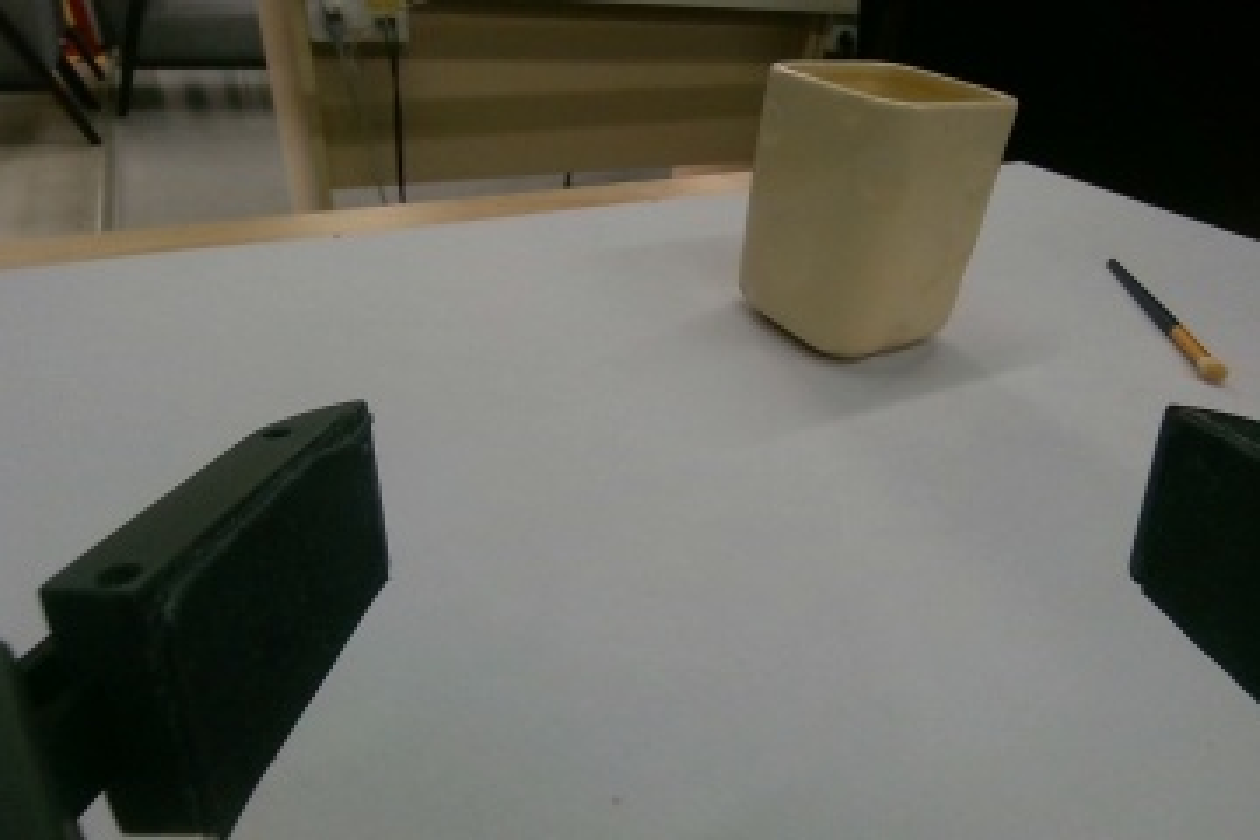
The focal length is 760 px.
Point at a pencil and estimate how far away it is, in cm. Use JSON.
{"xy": [1212, 369], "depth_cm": 35.5}
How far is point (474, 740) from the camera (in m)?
0.174
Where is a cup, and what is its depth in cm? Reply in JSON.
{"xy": [883, 138], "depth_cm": 28.1}
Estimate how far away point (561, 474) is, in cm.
25.8
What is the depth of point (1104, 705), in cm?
19.9
